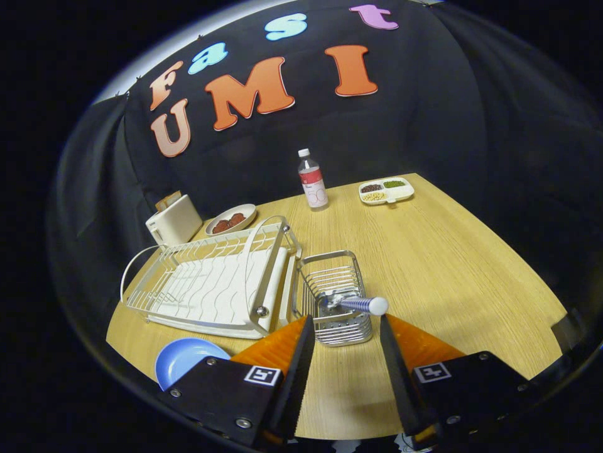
Camera distance of the spot at pixel (184, 274)?
A) 0.293 m
B) 0.723 m
C) 0.460 m
D) 1.135 m
C

Camera distance of the spot at pixel (462, 249)?
A) 0.253 m
B) 0.409 m
A

Camera distance of the spot at pixel (391, 335)?
A) 0.097 m
B) 0.155 m
C) 0.061 m
D) 0.248 m
A

